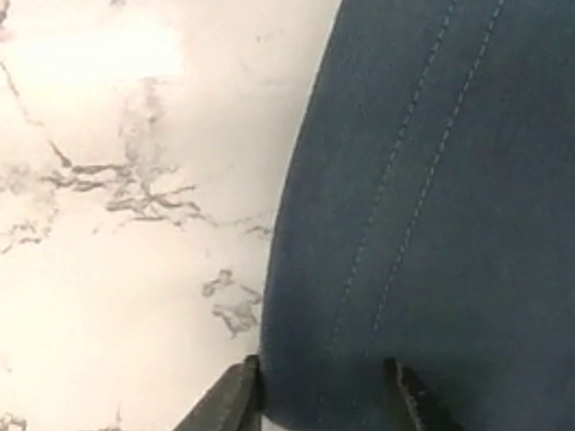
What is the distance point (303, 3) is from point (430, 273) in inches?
1.86

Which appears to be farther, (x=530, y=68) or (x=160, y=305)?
(x=160, y=305)

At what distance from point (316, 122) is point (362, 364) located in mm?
43

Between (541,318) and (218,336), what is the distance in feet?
0.182

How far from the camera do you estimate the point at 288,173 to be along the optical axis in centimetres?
13.7

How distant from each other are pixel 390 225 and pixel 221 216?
2.8cm

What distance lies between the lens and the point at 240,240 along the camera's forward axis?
0.142 m

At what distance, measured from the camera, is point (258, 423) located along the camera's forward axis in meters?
0.133

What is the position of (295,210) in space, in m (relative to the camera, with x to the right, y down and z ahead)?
(0.001, -0.001, 0.137)

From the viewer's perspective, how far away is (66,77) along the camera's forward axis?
0.437 ft

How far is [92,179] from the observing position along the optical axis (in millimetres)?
139

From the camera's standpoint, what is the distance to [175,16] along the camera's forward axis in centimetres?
12.9

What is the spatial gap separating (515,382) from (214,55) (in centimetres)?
7.5

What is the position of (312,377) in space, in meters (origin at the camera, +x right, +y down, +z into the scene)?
(0.004, 0.029, 0.148)

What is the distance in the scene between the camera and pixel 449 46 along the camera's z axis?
0.125m

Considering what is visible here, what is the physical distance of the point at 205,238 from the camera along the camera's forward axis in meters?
0.142

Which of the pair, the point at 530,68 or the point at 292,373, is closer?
the point at 530,68

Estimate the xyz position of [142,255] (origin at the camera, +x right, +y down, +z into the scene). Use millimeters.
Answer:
(-24, 7, 144)

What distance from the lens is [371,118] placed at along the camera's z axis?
0.130m
